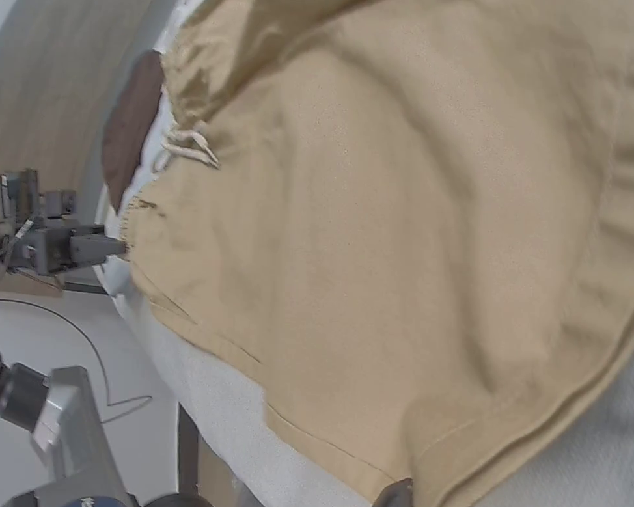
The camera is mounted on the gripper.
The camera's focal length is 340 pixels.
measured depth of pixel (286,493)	18.1 centimetres
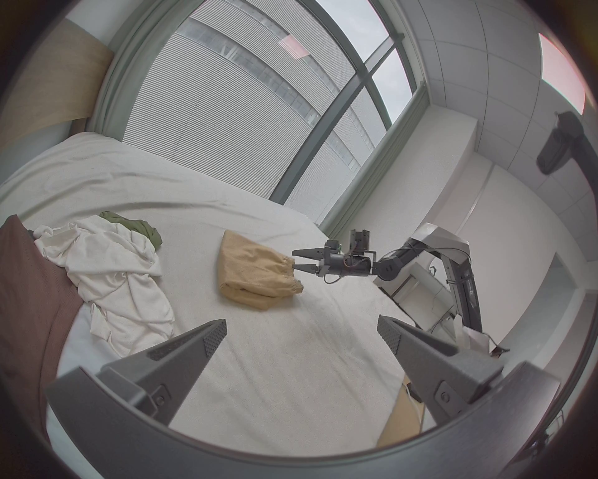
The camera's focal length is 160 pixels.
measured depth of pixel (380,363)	41.2 centimetres
